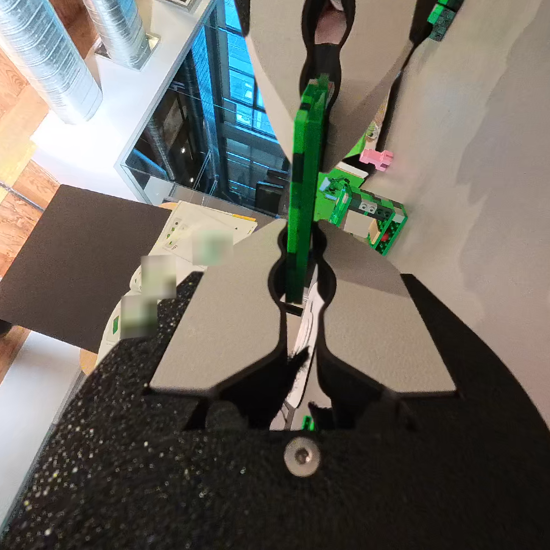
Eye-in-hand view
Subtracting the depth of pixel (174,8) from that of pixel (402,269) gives -289.3 cm.
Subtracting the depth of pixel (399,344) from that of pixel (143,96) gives 286.0 cm.
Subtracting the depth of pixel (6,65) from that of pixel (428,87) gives -228.7 cm.
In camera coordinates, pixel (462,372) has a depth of 6.6 cm.
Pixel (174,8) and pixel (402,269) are 428.7 cm apart.
